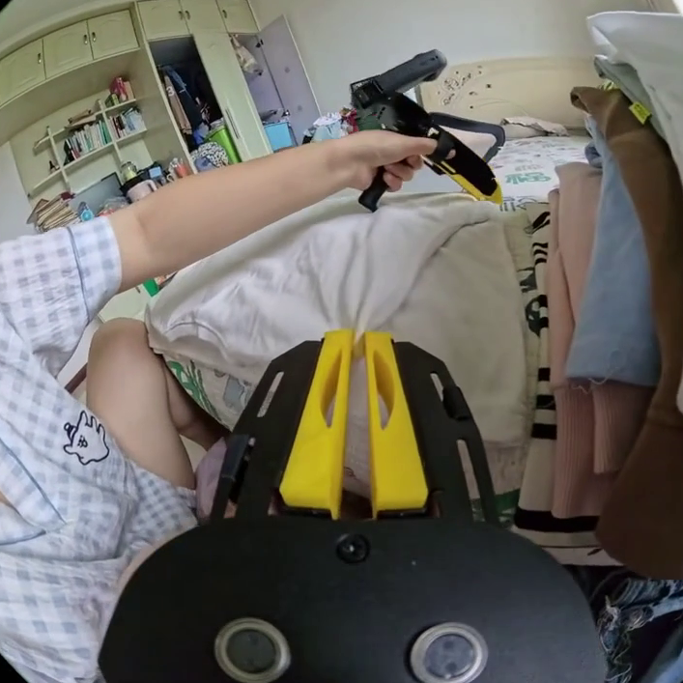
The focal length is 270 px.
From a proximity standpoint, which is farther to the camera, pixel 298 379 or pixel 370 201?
pixel 370 201

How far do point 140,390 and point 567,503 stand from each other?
0.61 m

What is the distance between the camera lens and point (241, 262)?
391 millimetres

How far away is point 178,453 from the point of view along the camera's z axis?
493 millimetres

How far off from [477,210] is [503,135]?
1.66 metres

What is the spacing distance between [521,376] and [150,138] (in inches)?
125.04

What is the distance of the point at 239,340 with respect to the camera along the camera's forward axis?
28.7 cm

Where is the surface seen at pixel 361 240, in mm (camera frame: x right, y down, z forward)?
(22, -116, 298)

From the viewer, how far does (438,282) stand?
0.749 ft

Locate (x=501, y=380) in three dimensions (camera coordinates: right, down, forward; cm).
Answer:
(10.2, 2.5, 15.5)

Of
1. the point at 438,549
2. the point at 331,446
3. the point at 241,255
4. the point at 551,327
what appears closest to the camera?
the point at 438,549

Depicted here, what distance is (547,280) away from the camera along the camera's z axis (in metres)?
0.17

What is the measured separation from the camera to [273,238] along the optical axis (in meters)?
0.39

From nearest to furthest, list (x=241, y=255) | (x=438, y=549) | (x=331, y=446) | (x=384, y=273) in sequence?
(x=438, y=549)
(x=331, y=446)
(x=384, y=273)
(x=241, y=255)

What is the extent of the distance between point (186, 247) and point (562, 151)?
121.6 cm

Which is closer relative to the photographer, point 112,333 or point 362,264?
point 362,264

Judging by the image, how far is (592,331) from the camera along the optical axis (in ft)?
0.34

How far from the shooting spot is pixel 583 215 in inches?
5.72

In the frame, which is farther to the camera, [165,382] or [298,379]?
[165,382]

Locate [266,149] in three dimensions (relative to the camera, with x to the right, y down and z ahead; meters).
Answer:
(-0.764, -1.880, 2.255)

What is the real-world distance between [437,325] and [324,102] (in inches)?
120.60

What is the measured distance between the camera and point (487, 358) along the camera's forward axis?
168 millimetres

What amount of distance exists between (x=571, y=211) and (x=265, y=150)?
9.476ft
